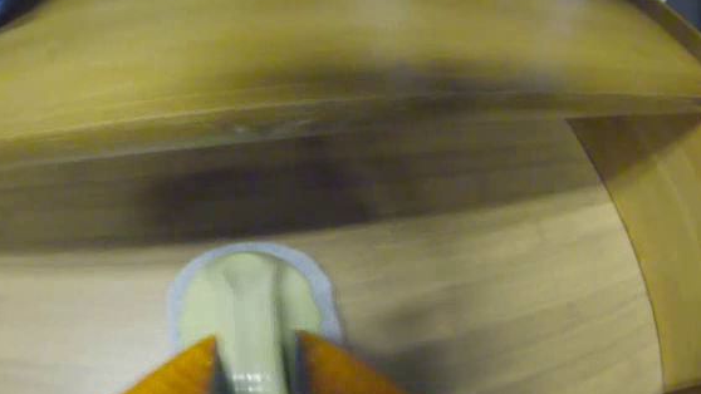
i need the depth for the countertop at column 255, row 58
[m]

0.110

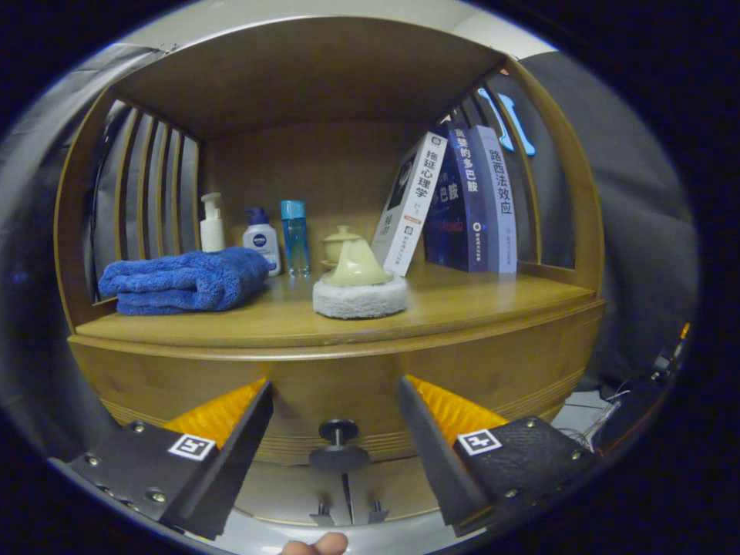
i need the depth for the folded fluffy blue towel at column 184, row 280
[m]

0.176

